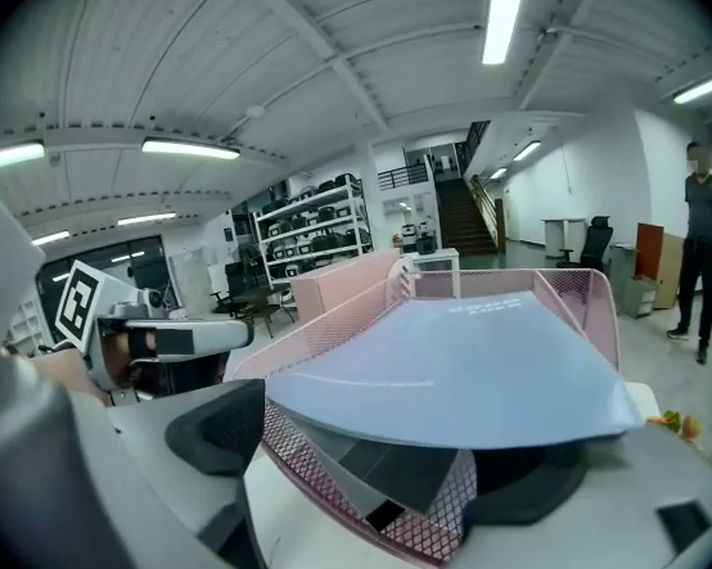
- what is the distance from camera to the point at (239,165) minus the distance to the point at (397,288)
[meters]
- I'd say 2.56 m.
- From where this photo was taken, how far away is the point at (324,188)? [meters]
- 2.82 m, roughly.
- Find the depth of the point at (377,123). [meters]
- About 2.26 m from the camera.
- What depth does the camera see the point at (208,168) at? [meters]
- 2.64 m or so.
- how far the point at (377,123) from the point at (324,188)
[meters]
- Just about 1.22 m.
